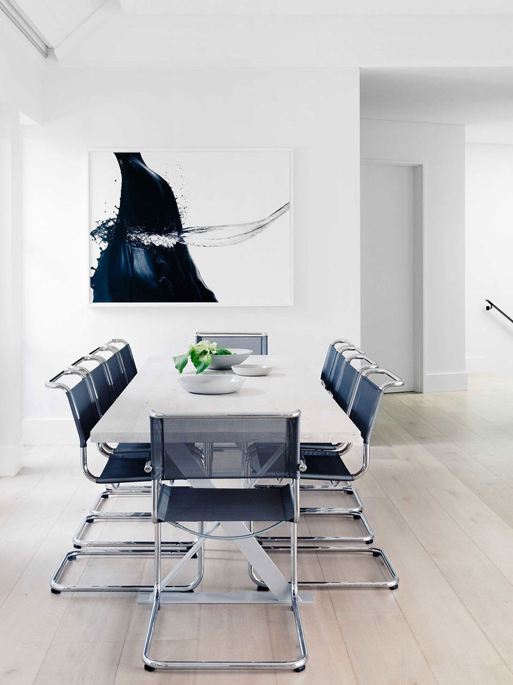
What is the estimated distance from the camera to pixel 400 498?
3.48m

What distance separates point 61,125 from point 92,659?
3.60 m

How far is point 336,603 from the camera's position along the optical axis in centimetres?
237

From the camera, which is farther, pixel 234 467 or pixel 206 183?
pixel 206 183

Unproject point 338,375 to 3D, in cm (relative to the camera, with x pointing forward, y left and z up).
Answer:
(329, -42, -17)

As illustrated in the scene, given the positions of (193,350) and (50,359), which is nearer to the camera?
(193,350)

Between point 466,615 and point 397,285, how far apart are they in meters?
4.72

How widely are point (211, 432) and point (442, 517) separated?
5.74 ft

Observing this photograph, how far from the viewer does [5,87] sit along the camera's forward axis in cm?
380

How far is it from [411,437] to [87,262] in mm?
2655

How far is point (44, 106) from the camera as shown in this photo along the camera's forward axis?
4.47 metres

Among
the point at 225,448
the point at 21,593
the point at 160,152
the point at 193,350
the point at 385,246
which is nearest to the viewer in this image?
the point at 225,448

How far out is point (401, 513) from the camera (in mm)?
3266

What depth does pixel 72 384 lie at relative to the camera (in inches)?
183

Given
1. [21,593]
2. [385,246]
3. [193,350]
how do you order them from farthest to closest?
[385,246]
[193,350]
[21,593]

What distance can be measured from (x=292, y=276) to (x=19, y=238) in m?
1.82

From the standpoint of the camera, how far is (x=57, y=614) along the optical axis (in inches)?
89.6

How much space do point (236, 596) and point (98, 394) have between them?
1.04m

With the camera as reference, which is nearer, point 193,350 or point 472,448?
point 193,350

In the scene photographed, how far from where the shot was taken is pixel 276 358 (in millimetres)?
3652

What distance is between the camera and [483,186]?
801cm

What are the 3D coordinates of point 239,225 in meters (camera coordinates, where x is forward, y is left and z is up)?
(4.54, 0.12, 0.81)

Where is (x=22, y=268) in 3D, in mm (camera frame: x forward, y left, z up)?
(4543, 1630, 518)
